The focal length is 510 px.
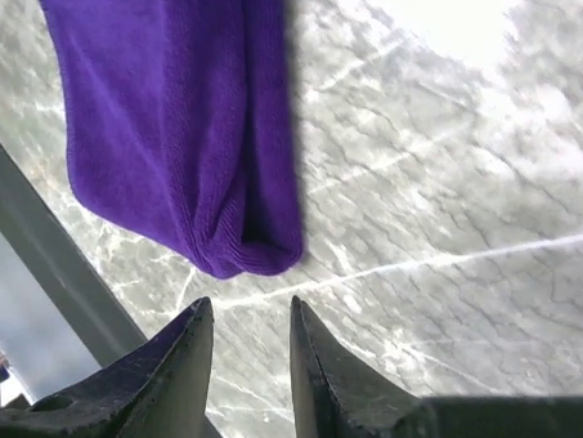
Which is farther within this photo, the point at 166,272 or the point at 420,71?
the point at 166,272

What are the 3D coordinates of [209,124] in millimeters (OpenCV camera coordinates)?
(-34, -38, 207)

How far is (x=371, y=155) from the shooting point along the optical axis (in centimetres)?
18.5

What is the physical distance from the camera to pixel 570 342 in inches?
6.47

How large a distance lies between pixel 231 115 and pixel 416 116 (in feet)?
0.236

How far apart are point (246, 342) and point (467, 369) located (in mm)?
135

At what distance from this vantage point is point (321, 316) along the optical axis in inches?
9.37

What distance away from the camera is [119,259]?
35.8cm

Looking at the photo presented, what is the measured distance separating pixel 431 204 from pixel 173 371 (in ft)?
0.377

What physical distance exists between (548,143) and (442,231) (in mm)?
46

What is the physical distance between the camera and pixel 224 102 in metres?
0.200

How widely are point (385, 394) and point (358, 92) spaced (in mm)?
123

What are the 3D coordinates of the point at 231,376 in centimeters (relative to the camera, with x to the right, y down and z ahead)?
(-3.9, 10.1, 31.8)

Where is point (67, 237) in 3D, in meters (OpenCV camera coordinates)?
(-0.183, 0.015, 0.402)

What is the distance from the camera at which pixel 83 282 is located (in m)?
0.417

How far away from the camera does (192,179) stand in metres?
0.217

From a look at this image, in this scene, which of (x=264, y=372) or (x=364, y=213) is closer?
(x=364, y=213)

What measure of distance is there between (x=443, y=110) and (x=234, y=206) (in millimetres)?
93

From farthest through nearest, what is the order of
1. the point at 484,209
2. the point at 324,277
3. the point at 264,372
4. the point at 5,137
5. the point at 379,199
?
1. the point at 5,137
2. the point at 264,372
3. the point at 324,277
4. the point at 379,199
5. the point at 484,209

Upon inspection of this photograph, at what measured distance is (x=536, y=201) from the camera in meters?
0.154

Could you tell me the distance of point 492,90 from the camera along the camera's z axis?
15.0 cm

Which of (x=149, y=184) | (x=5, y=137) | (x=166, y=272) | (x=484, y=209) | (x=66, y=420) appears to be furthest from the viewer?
(x=5, y=137)
